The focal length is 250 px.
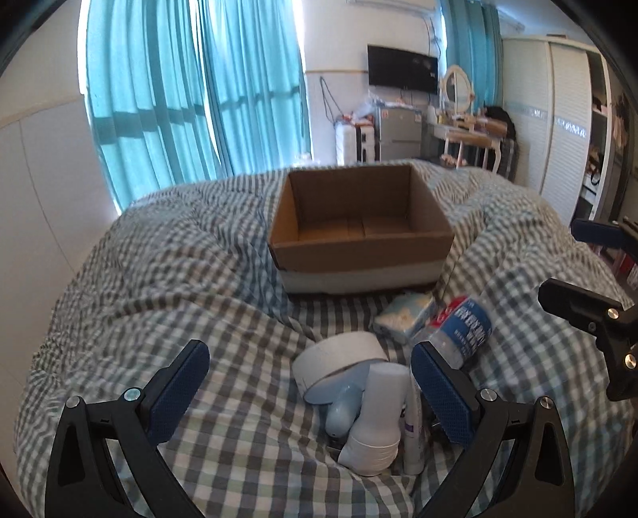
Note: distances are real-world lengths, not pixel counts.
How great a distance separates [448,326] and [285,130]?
7.826 feet

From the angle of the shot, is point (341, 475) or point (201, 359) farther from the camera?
point (341, 475)

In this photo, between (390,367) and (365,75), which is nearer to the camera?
(390,367)

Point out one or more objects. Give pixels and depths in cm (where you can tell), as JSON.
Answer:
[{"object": "white bottle", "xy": [377, 422], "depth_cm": 15.1}, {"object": "thin tube", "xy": [413, 434], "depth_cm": 14.9}, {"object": "tissue pack", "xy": [405, 317], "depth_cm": 27.1}, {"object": "wardrobe", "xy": [566, 132]}, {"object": "checked duvet", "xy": [160, 279], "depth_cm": 28.0}, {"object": "white tape roll", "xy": [339, 355], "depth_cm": 18.0}]

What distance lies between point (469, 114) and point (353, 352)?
282.2 cm

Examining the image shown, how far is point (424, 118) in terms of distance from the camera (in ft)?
6.009

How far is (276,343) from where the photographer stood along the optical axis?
0.799 feet

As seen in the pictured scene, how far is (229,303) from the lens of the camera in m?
0.265

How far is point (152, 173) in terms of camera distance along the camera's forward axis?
1029 millimetres

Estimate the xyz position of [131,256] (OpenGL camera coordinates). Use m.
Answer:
(-0.317, 0.029, -0.352)

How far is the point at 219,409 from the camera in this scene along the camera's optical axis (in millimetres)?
154

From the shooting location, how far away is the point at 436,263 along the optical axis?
277mm

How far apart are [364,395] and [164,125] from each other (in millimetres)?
1640

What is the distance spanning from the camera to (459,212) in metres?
0.414

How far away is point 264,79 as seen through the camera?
170.8 cm

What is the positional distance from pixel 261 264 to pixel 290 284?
8.3 centimetres

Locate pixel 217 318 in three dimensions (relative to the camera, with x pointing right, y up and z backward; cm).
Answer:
(-9.5, -4.7, -23.7)
